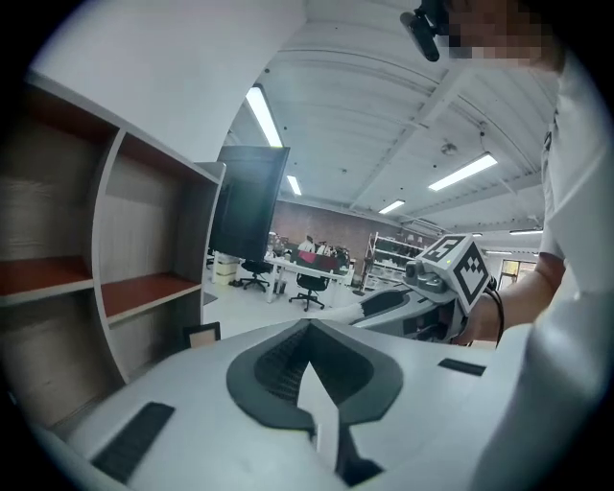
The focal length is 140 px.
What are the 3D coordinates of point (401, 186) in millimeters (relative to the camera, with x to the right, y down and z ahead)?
(2207, -1405, 2837)

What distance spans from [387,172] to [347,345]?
333.8 cm

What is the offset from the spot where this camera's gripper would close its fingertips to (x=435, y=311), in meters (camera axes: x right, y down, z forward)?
(0.132, 0.016, 0.008)

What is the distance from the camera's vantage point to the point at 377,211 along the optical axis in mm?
4153

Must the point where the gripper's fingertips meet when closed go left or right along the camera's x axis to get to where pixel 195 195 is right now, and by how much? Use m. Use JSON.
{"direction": "left", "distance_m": 0.312}

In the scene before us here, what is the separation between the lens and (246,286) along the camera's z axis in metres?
2.774

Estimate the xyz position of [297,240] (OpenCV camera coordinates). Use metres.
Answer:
(-0.267, -0.228, 4.734)

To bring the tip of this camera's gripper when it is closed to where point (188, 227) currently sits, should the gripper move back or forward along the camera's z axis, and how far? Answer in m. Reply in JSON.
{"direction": "forward", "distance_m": 0.221}

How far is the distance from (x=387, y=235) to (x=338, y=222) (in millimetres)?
1717

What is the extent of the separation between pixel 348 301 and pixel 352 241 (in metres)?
2.005

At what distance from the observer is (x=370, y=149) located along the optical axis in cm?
202.5

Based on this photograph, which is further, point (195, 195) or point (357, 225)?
point (357, 225)

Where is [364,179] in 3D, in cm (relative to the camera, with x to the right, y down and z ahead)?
(137.9, -160.3, 310.8)

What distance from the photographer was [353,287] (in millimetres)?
4706

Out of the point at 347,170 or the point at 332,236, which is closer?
the point at 347,170

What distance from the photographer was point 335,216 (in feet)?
14.927

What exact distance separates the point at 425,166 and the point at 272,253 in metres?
3.104

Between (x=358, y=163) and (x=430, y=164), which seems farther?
(x=358, y=163)

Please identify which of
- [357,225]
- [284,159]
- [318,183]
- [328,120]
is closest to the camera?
[284,159]

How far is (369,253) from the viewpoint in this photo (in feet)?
14.726

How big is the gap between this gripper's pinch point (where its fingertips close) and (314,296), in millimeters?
2944

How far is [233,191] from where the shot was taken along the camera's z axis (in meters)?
0.798

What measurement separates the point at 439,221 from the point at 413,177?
2.490 meters

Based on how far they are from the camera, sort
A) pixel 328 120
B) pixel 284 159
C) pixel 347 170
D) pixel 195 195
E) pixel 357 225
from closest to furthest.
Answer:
pixel 195 195 < pixel 284 159 < pixel 328 120 < pixel 347 170 < pixel 357 225

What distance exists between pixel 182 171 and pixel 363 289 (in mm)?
5121

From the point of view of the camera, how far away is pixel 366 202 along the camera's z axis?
4.352 meters

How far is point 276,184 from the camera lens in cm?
78.9
